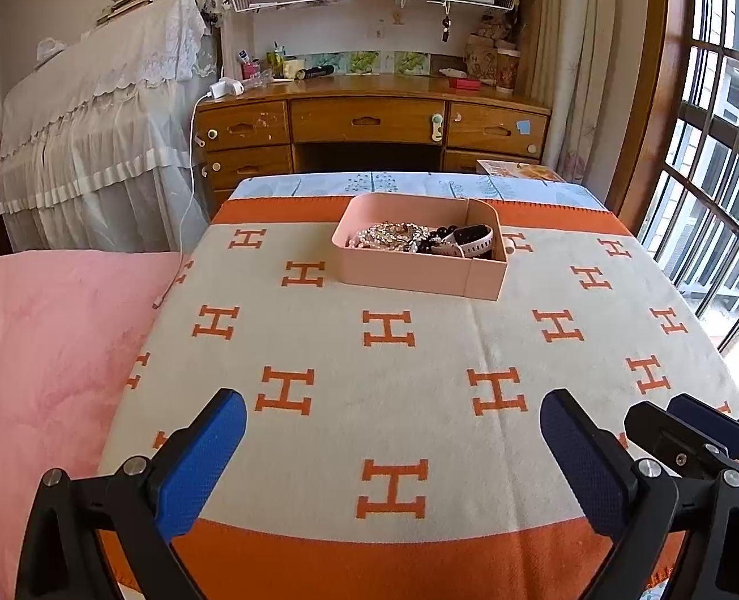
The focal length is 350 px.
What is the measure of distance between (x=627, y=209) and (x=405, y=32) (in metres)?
1.14

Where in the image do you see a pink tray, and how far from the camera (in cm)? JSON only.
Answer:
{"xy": [409, 271], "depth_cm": 34.3}

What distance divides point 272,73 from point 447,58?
75.2 centimetres

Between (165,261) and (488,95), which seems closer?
(165,261)

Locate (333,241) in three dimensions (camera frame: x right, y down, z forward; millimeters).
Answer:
(-36, -59, 349)

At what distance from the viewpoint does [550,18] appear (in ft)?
2.40

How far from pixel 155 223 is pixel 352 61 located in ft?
3.54

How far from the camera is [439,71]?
1.27 meters

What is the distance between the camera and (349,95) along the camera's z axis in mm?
933

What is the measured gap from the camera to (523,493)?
0.20 meters

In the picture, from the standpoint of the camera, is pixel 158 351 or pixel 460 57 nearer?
pixel 158 351

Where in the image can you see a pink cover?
(34, 351)

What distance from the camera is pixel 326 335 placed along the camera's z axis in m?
0.32

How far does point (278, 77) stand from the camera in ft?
3.95

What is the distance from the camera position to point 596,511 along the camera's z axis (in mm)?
63

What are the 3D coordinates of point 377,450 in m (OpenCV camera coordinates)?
(0.005, 0.109, 0.237)

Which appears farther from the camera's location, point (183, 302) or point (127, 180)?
point (127, 180)

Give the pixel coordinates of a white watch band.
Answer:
(471, 238)

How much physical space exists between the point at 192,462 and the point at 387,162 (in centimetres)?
123.4

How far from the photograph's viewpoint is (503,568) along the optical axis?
6.45 inches
